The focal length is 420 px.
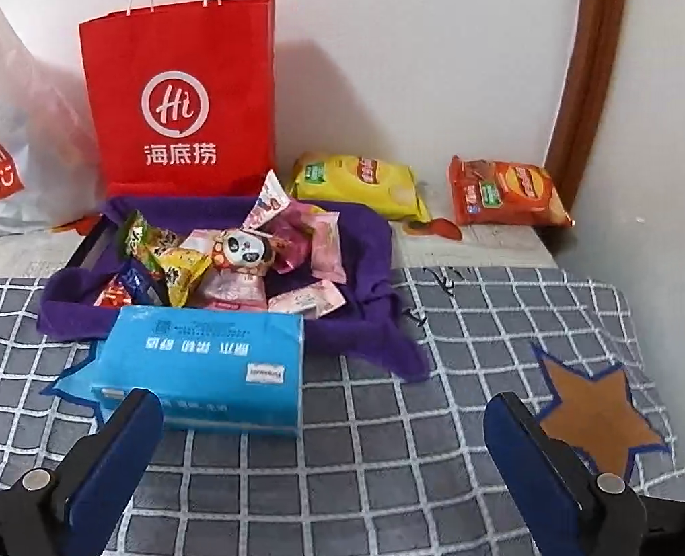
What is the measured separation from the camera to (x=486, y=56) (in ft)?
1.757

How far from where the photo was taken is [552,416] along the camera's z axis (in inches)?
12.65

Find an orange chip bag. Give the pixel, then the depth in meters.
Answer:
(508, 192), 0.567 meters

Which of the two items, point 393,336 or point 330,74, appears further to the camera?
point 330,74

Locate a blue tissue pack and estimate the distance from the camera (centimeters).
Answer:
(202, 374), 27.0 centimeters

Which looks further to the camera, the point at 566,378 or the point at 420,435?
the point at 566,378

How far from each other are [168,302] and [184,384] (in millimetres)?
147

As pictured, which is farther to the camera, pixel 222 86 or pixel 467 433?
pixel 222 86

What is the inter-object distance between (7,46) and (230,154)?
333mm

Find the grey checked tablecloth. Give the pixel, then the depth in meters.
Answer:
[350, 528], 0.246 meters

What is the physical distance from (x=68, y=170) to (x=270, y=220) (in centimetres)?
30.0

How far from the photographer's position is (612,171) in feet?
1.727

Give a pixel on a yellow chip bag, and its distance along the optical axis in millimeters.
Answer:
(360,182), 537 millimeters

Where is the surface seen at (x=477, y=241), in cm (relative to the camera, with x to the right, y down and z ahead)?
(18.1, -5.0, 53.5)

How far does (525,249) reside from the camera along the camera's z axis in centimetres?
53.6

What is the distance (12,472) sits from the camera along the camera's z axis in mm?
225

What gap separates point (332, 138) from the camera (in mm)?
606

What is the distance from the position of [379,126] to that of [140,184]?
1.171ft

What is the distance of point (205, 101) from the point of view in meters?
0.424

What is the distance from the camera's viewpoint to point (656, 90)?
0.401 meters

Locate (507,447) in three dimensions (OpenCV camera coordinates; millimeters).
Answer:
(44, 45, 97)

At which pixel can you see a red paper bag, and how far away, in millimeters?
(182, 98), 418 millimeters
